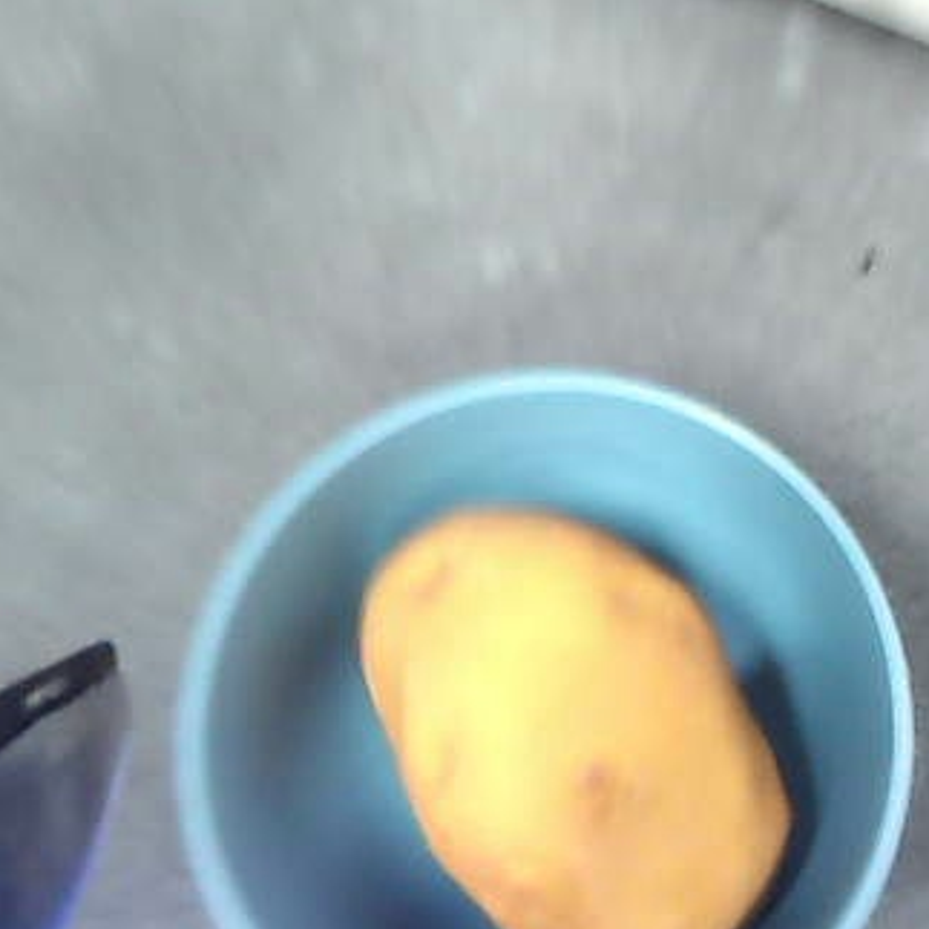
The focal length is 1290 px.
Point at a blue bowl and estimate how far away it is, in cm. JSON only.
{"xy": [274, 734], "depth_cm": 23.7}
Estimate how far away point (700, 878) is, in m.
0.21
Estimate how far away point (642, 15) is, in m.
0.34
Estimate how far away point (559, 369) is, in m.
0.30
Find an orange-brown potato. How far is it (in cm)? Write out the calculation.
Location: (576, 749)
Edge pixels: (419, 819), (732, 672)
Apparent span = √((732 − 419)² + (819 − 672)²) = 346 px
Real span ≈ 6.0 cm
Distance from the camera = focal length × real span ÷ apparent span = 1290 × 6.0 ÷ 346 = 22.4 cm
